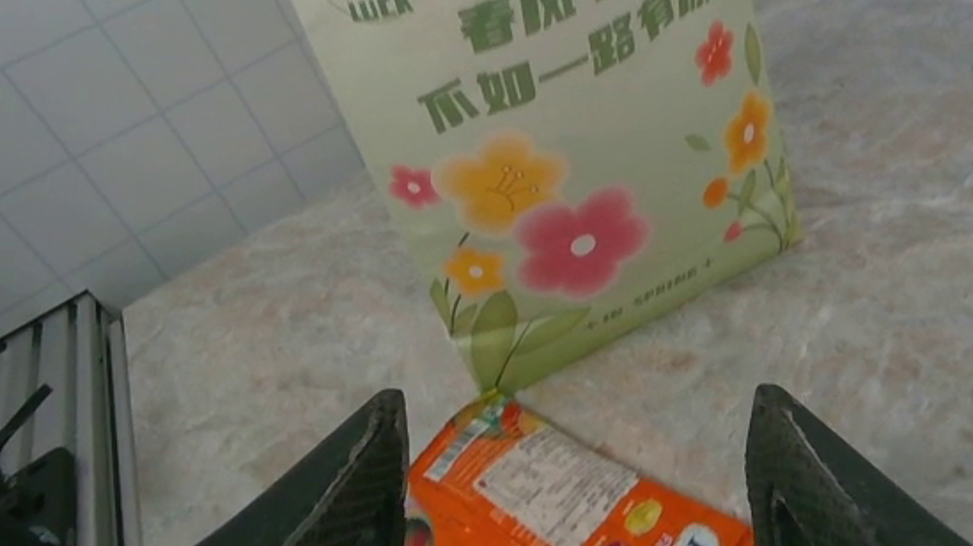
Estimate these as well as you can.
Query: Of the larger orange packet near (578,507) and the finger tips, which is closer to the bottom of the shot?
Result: the larger orange packet near (578,507)
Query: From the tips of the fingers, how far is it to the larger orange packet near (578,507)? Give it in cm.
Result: 22.3 centimeters
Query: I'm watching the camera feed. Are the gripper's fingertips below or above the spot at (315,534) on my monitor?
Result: above
